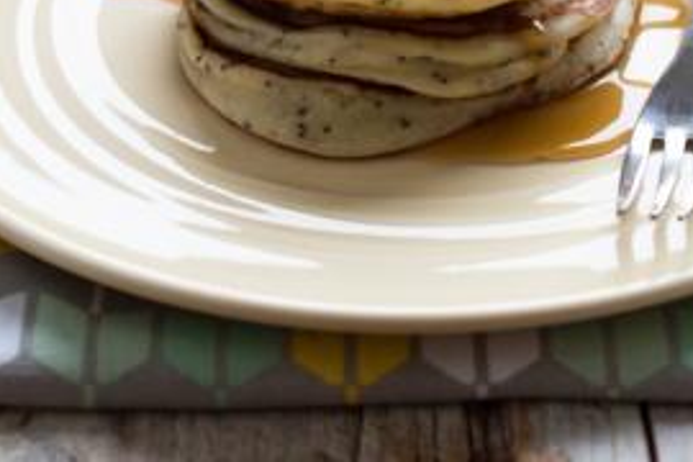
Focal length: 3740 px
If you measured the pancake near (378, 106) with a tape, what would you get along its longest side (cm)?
About 8.9 cm
